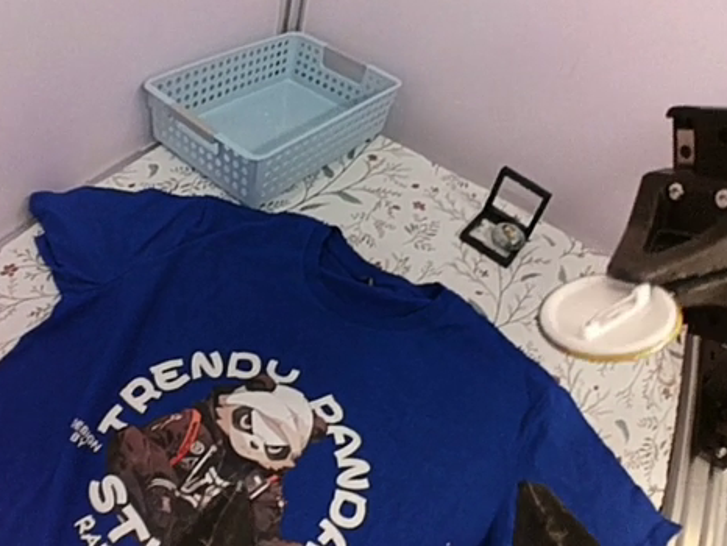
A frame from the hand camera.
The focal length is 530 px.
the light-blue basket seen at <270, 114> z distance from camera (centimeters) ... 72.4
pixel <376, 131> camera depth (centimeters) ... 73.4
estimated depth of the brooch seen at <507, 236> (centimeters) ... 63.5
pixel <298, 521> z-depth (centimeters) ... 37.4
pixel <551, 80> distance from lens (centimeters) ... 63.2
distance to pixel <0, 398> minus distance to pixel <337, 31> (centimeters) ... -38.0
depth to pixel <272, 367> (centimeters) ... 46.3
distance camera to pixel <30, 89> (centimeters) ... 44.5
